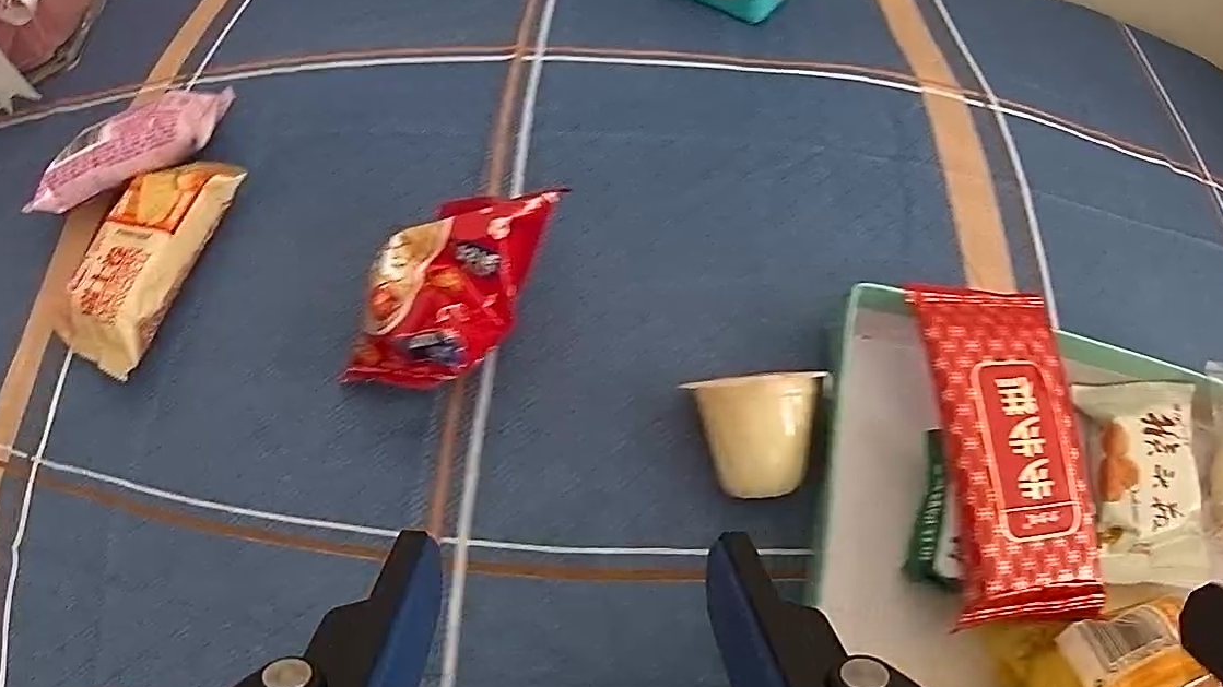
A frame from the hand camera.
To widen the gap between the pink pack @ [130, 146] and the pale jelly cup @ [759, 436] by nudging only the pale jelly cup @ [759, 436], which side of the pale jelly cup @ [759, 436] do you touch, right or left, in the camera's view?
left
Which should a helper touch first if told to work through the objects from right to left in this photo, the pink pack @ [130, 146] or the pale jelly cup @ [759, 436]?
the pale jelly cup
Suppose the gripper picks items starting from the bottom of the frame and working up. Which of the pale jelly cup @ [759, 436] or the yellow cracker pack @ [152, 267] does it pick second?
the yellow cracker pack
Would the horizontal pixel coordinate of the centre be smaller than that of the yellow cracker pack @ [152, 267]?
no
